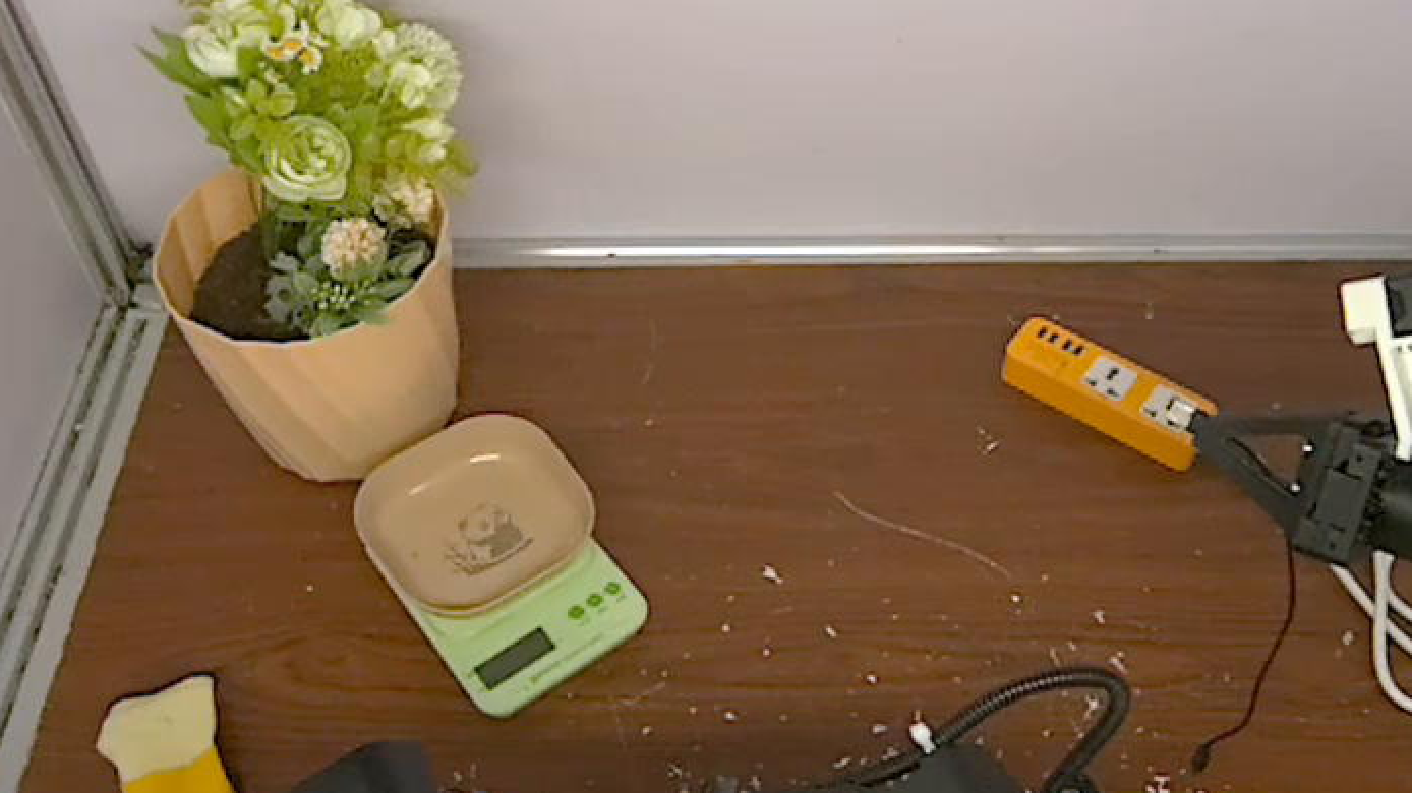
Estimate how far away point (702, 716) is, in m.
0.968
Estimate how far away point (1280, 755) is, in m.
0.956
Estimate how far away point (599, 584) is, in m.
1.009
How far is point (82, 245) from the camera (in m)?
1.225
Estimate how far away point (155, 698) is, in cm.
96.0
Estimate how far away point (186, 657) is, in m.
1.011
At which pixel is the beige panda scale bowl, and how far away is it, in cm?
(475, 509), 102.9 cm
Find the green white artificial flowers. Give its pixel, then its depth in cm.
(342, 118), 94.0 cm
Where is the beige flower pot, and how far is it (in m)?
(381, 397), 0.992 m
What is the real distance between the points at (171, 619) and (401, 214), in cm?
32.5
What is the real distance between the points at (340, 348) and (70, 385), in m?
0.411
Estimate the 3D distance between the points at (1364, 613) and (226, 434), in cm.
80.9
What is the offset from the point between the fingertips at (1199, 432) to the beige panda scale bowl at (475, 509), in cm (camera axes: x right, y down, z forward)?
-43.1, 6.1, 23.6
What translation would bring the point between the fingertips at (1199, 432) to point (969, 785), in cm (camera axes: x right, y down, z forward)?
-14.2, 15.9, -11.5
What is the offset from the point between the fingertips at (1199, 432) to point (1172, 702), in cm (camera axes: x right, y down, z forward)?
3.9, 18.4, 17.8
